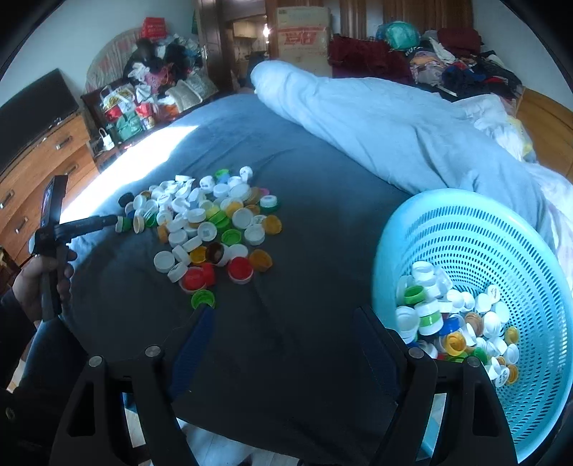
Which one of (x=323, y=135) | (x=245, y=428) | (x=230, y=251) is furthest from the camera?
(x=323, y=135)

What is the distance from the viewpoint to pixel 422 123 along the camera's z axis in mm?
560

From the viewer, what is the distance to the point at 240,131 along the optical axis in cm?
66.6

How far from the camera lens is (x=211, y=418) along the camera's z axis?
17.4 centimetres

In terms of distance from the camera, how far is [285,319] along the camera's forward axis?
24.9 centimetres

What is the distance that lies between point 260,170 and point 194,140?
35.5 cm

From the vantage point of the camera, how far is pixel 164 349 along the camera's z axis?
0.069m

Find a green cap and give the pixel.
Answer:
(203, 299)

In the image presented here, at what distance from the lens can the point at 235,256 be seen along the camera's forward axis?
0.302m

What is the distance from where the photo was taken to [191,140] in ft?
2.134

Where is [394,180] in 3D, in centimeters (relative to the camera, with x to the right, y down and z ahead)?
(24.8, -14.8, 42.3)

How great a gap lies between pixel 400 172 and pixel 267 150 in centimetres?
34.3

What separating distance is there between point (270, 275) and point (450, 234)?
271mm

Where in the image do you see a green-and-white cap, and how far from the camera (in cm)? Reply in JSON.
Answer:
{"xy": [123, 223], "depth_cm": 34.6}

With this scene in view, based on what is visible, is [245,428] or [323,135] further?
[323,135]

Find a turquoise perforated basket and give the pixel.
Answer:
[501, 229]

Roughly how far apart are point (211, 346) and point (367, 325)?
0.197 metres

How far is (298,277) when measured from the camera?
0.289m

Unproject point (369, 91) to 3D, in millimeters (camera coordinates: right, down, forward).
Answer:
(423, -751, 800)

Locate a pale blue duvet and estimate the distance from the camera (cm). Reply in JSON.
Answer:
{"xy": [394, 136], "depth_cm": 48.7}

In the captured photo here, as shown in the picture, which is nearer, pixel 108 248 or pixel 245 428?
pixel 245 428
